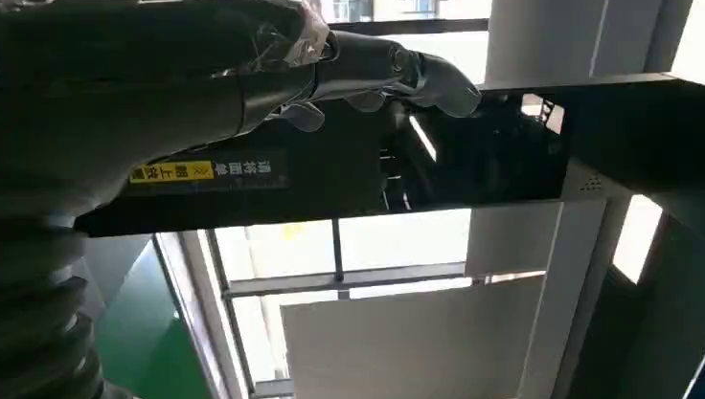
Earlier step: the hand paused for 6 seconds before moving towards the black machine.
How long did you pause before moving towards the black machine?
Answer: I paused for 6 seconds.
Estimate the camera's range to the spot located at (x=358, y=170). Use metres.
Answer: 0.48 m
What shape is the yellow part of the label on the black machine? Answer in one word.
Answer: Rectangular
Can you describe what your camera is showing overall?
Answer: A dark robotic hand reaches in from the left, in front of a long black piece of equipment that carries a label with Chinese characters. Behind it are bright windows, pale panels and a green area in the lower left. The view seems to be turned over, as the writing isn't upright.
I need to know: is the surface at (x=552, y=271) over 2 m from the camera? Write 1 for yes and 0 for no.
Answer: 1
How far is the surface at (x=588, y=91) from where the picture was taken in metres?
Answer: 0.48 m
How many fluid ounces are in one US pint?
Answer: 16 fluid ounces
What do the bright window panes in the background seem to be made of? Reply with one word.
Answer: Glass
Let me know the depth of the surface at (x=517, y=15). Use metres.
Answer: 2.20 m
